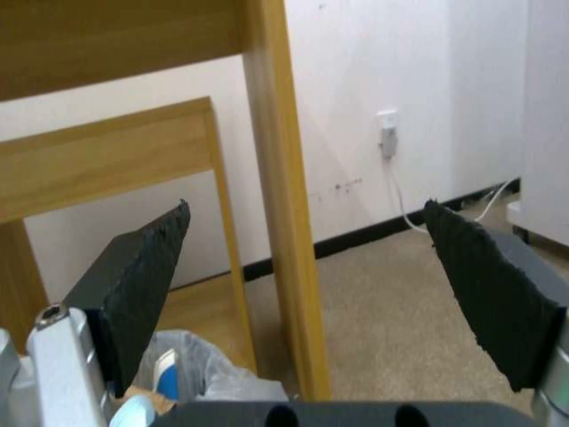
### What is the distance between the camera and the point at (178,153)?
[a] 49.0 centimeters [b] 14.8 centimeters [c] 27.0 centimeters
[a] 49.0 centimeters

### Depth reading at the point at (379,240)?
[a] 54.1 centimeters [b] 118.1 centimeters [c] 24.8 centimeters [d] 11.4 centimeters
[b] 118.1 centimeters

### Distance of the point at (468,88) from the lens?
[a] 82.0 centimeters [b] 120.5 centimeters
[b] 120.5 centimeters

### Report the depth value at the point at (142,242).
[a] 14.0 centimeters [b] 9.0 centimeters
[b] 9.0 centimeters

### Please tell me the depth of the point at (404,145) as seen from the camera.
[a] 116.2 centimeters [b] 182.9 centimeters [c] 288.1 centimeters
[a] 116.2 centimeters

